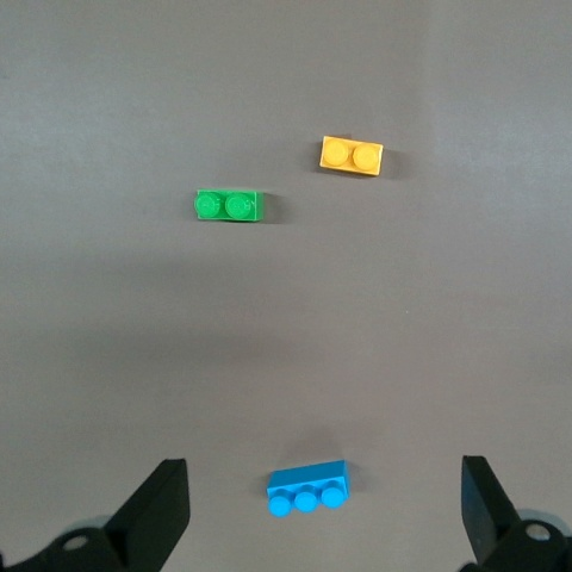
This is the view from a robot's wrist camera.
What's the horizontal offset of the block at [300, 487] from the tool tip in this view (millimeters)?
Just about 57 mm left.

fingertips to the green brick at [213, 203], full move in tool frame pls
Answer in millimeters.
Go 137 mm left, 125 mm up and 323 mm forward.

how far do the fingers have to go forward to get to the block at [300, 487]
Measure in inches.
14.6 in forward.

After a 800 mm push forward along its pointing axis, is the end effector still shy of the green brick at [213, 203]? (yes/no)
No

